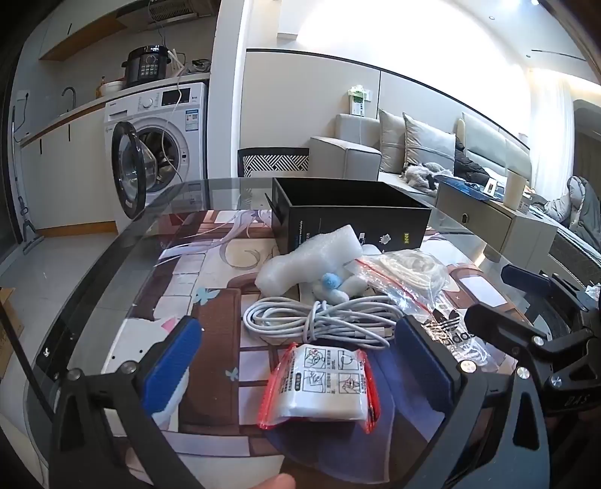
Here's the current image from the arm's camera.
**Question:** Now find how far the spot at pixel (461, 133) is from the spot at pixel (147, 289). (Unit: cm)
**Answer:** 242.2 cm

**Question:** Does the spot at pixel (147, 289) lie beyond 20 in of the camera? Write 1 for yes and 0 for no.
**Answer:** 0

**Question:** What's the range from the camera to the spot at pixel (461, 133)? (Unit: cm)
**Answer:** 154.7 cm

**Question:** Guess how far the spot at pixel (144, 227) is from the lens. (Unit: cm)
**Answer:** 32.4 cm

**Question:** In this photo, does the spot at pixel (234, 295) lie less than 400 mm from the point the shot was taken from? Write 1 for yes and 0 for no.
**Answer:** 1

